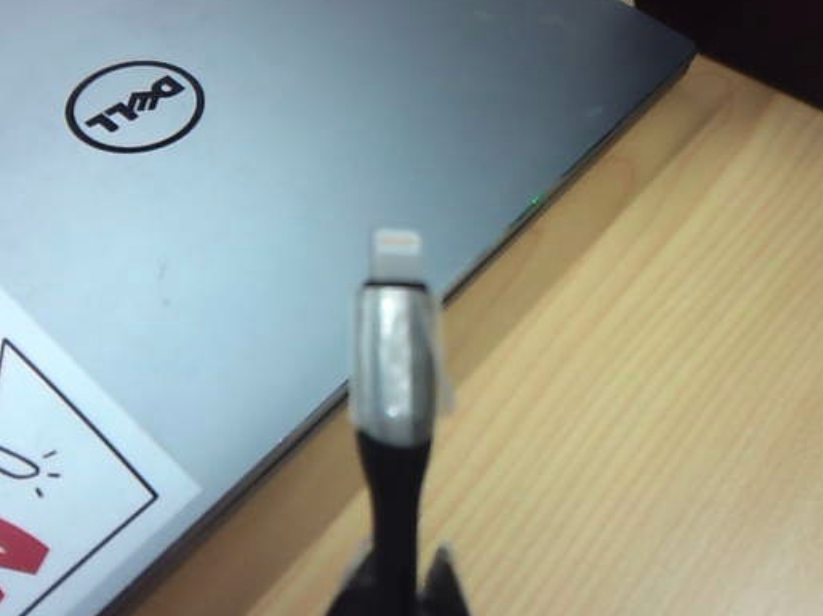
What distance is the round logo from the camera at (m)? The round logo appears at a camera distance of 0.226 m.
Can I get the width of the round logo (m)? The real-world width of the round logo is close to 0.040 m.
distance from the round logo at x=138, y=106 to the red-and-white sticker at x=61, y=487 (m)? distance from the round logo at x=138, y=106 to the red-and-white sticker at x=61, y=487 is roughly 0.120 m
